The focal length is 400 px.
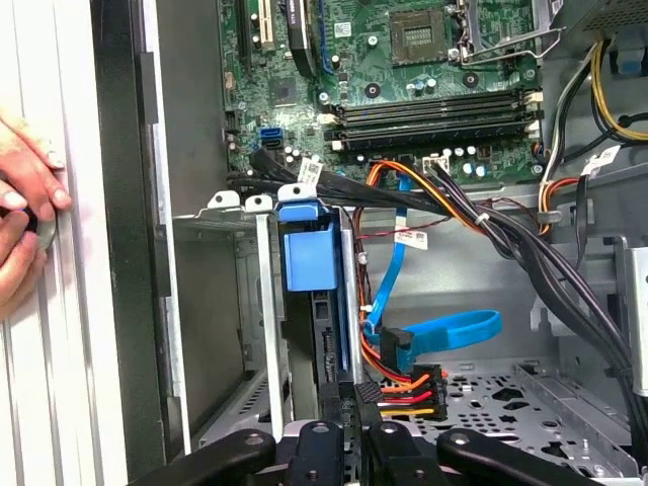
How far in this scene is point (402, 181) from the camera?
0.914 feet

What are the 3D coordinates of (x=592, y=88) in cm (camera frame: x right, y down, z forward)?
(19.0, -11.1, 27.8)

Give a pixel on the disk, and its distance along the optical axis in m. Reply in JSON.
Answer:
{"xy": [326, 335], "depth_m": 0.186}

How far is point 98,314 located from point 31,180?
0.128 m

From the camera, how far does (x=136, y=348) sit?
0.172 m

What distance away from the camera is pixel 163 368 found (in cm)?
17.6

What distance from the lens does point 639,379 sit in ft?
0.537

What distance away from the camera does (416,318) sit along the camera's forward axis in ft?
1.088

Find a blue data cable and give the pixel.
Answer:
(446,328)

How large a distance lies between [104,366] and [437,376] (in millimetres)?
315

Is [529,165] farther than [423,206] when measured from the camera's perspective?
Yes

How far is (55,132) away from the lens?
0.368 m

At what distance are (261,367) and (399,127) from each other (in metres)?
0.225

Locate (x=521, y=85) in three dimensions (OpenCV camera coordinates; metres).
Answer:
(0.147, -0.119, 0.293)

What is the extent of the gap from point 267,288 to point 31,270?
273 millimetres

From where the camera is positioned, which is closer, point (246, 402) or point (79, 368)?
point (246, 402)

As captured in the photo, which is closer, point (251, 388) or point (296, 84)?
point (251, 388)

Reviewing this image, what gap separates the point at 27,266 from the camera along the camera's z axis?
0.334 metres

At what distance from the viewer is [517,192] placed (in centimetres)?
31.2
